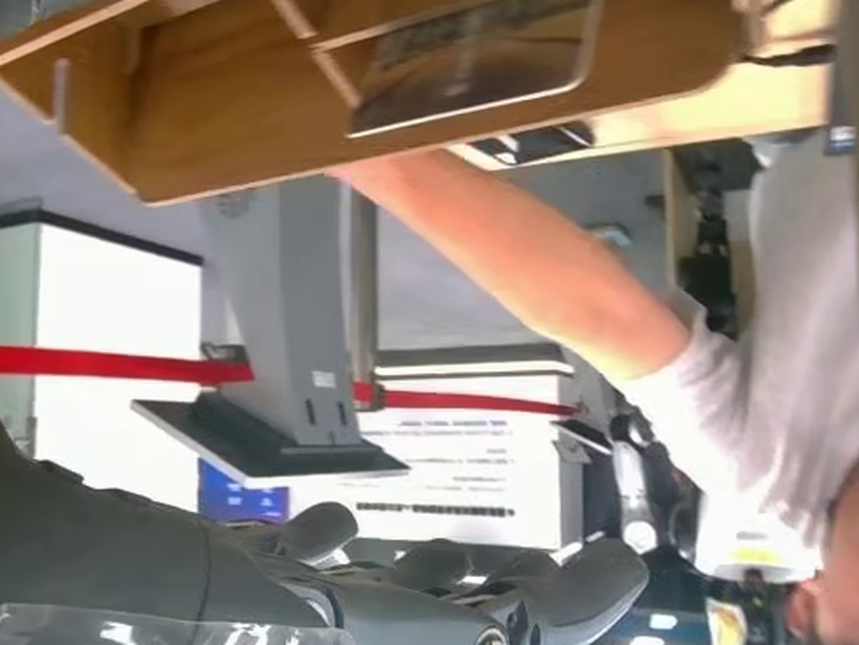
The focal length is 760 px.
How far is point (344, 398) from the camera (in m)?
1.425
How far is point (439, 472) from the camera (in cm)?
592.7
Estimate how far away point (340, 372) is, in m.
1.429
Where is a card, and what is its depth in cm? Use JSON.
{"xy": [470, 49], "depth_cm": 15.9}
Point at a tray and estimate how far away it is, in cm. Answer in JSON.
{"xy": [235, 111], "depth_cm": 23.1}
